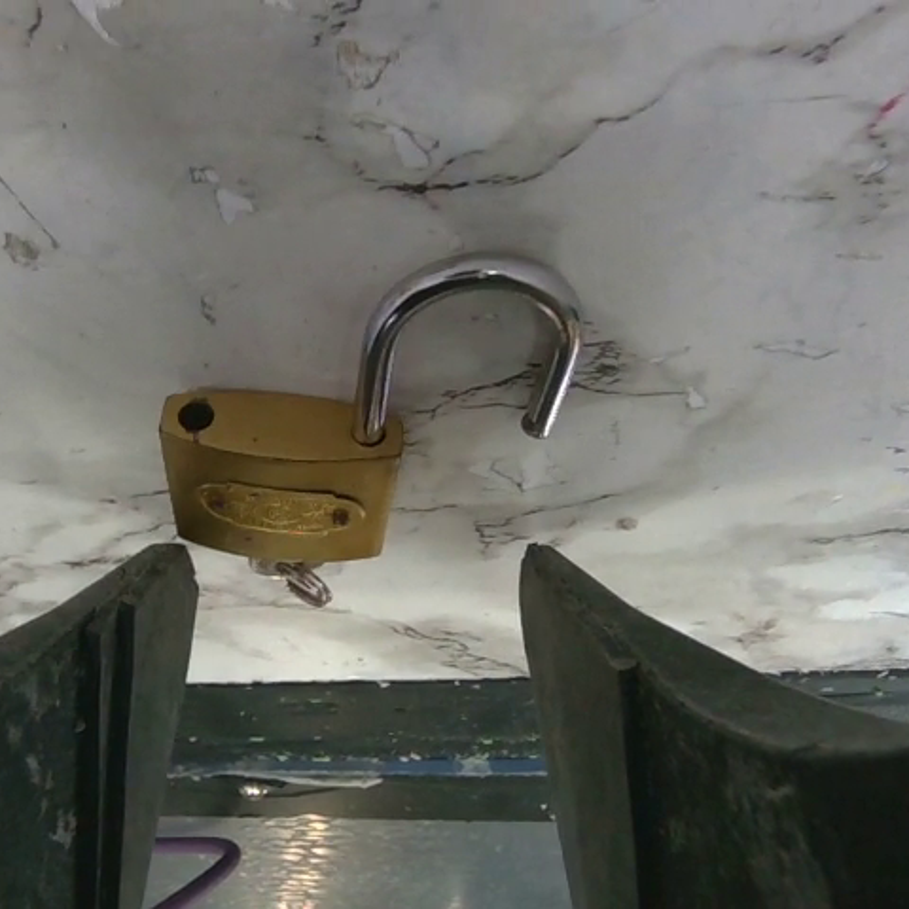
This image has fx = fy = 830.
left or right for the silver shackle Right.
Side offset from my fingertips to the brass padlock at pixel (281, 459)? 1.0 cm left.
